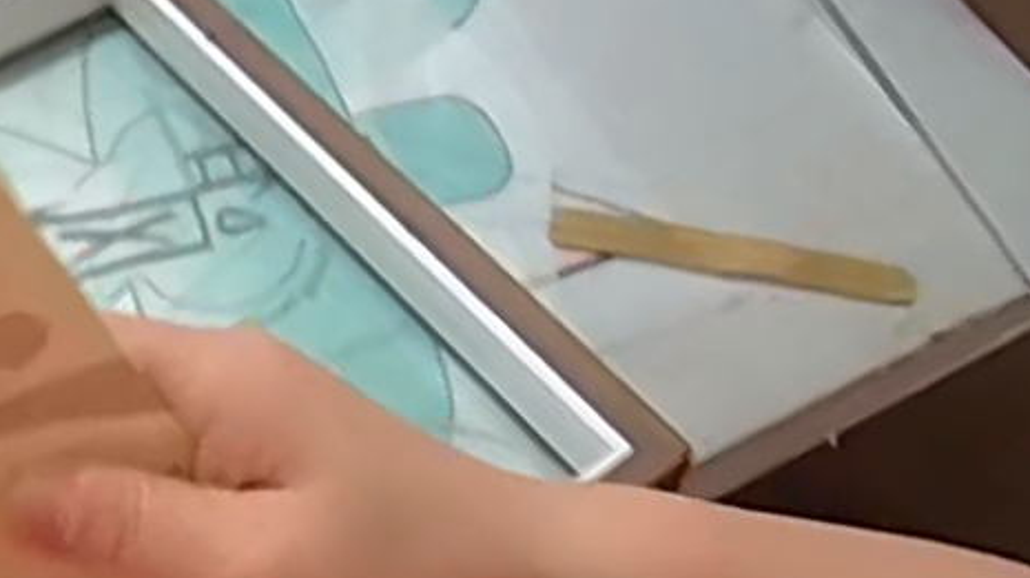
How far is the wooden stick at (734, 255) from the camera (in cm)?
56.1
